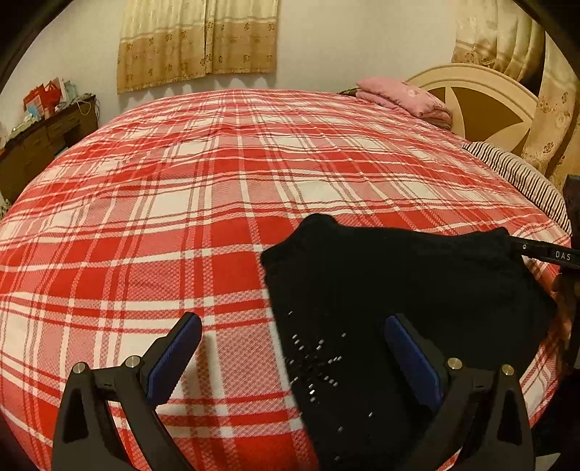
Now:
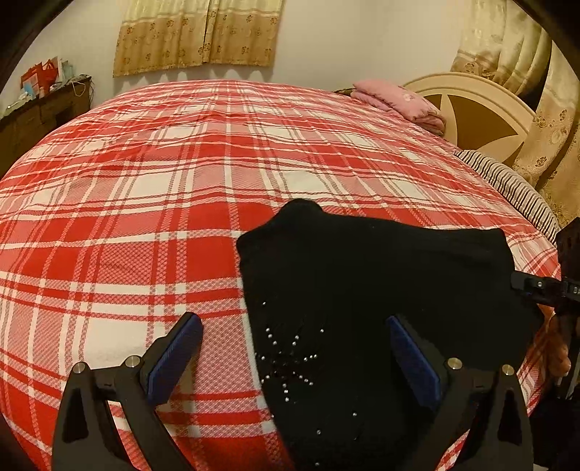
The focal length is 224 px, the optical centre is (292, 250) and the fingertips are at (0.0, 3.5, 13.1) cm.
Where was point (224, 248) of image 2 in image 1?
[249, 262]
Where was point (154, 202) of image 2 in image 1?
[175, 220]
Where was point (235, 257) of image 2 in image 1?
[259, 270]
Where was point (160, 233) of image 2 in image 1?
[185, 251]
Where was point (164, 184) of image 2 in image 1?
[183, 202]
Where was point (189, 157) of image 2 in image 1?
[204, 174]
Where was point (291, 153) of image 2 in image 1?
[303, 162]
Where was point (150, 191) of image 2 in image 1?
[170, 209]
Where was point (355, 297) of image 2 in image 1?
[373, 303]
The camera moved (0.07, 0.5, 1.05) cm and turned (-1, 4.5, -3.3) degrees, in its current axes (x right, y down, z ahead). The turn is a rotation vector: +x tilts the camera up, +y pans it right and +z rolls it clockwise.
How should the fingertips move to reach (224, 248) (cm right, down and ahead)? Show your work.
Same point in image 1: (249, 262)
Lens distortion: small
With the camera's turn undone = (249, 262) rotated by (1, -4.5, 3.3) degrees = (230, 255)
Parallax in y = 255 − 248 = 7 px, too small to triangulate
Depth ≈ 14.5 cm
Right of the camera = (x − centre x) × depth ÷ focal length = (224 − 292) × 14.5 ÷ 224 = -4.4 cm
Down from the camera = (y − centre y) × depth ÷ focal length = (248 − 250) × 14.5 ÷ 224 = -0.1 cm
From the fingertips = (right, down, depth) − fingertips = (-4.4, -0.1, 14.5) − (0.0, 3.5, 13.1) = (-4.4, -3.6, 1.4) cm
Would closing now pinch that exact spot? no
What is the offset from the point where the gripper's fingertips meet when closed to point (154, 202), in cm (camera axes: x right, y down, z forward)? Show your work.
Same point in image 1: (175, 220)
Lens distortion: too large to triangulate
Depth ≈ 16.4 cm
Right of the camera ≈ -12.0 cm
Down from the camera ≈ -4.2 cm
From the fingertips = (right, down, depth) − fingertips = (-12.0, -4.2, 16.4) − (0.0, 3.5, 13.1) = (-12.0, -7.7, 3.3) cm
Would closing now pinch that exact spot? no
